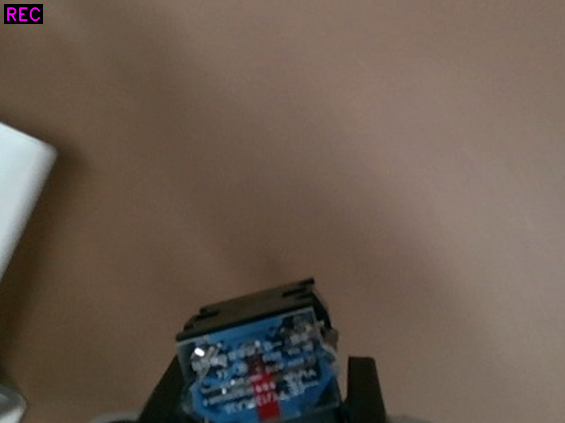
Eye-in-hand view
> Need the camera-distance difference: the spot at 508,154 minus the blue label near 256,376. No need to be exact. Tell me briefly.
Roughly 9 inches farther from the camera.
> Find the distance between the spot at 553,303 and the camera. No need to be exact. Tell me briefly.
14 inches, roughly.
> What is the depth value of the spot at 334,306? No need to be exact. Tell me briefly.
Approximately 15 inches.
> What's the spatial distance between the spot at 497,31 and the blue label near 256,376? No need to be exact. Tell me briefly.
My estimate is 12 inches.
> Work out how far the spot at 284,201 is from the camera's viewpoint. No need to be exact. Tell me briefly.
The spot at 284,201 sits about 15 inches away.
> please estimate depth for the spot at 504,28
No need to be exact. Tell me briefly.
I'd say 14 inches.
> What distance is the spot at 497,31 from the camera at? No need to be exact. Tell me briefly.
Estimated at 14 inches.
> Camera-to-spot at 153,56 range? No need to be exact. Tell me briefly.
Looks like 16 inches.
